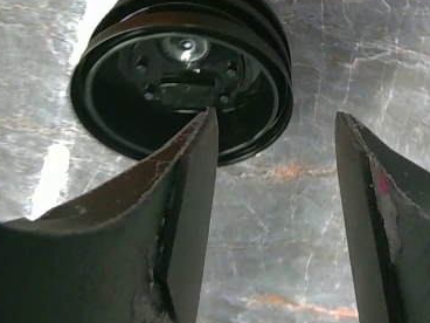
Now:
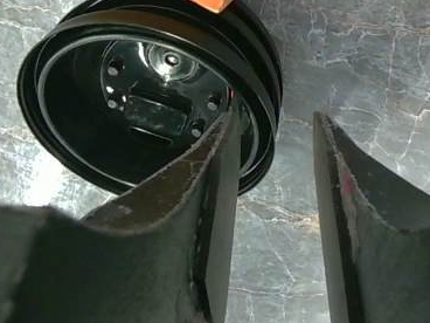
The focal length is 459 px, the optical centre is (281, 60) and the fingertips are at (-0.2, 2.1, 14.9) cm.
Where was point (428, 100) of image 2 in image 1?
[357, 49]
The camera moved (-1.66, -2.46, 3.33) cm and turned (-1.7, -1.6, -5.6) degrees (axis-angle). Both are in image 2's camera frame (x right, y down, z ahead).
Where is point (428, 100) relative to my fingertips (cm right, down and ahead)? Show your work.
Match in image 1: (357, 49)
Lens distortion: small
With the camera's turn undone = (357, 49) rotated by (1.7, 1.6, 5.6) degrees = (372, 43)
Parallax in y = 43 - 100 = -57 px
Pixels from centre = 43 - 60 = -17 px
Depth = (focal length * move down - pixels from centre * move ahead) / parallax = (459 * (-2.46) - (-17) * 3.33) / (-57) = (-1129.14 - (-56.61)) / (-57) = -1072.53 / (-57) = 18.8 cm
Right of the camera = (x - centre x) * depth / focal length = (428 - 281) * 18.8 / 459 = 6.0 cm
Down from the camera = (y - centre y) * depth / focal length = (100 - 60) * 18.8 / 459 = 1.6 cm
Offset = (right, down, depth) - fingertips = (6.0, 1.6, 18.8) - (-0.2, 2.1, 14.9) = (6.2, -0.5, 3.9) cm
Between the fingers? no
